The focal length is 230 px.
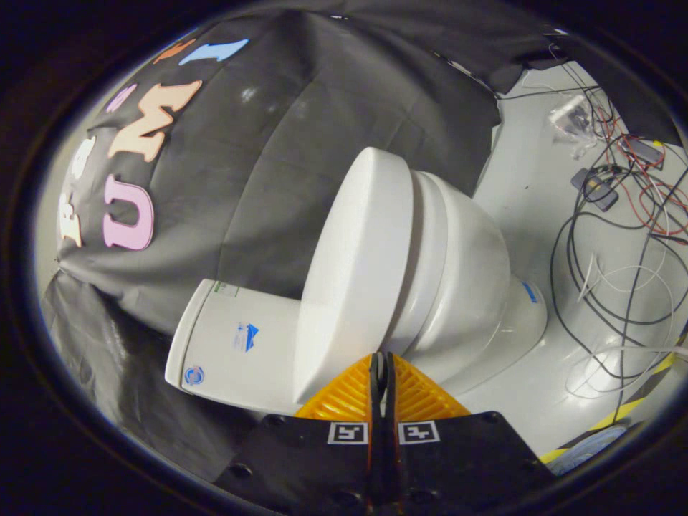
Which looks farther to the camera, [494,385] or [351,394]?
[494,385]

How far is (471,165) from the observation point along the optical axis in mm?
668

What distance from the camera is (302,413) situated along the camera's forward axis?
7.5 centimetres

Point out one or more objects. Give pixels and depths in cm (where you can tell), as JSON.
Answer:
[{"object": "glossy floor", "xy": [537, 215], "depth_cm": 43.9}, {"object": "tank", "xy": [236, 343], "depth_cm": 43.1}, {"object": "black cloth wall", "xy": [293, 143], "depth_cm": 60.9}, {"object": "toilet lid", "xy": [350, 273]}]

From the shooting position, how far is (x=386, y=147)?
63.7 cm

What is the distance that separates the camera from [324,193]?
2.228 ft

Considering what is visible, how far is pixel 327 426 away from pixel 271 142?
73.7 cm

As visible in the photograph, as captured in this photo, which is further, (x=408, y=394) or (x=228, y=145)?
(x=228, y=145)

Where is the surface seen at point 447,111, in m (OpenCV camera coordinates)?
(0.314, -0.576, 0.584)

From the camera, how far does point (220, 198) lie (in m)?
0.64

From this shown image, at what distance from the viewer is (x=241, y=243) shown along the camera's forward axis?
0.70 m

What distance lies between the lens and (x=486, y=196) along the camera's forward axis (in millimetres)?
642

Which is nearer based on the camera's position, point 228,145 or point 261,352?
point 261,352

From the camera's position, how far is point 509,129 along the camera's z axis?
1.898 feet

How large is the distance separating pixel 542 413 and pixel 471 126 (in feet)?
3.23

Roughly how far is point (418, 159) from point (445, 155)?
0.10 meters

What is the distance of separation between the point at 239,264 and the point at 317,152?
1.536ft

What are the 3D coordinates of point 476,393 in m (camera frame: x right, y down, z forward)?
(0.319, 0.397, 0.431)
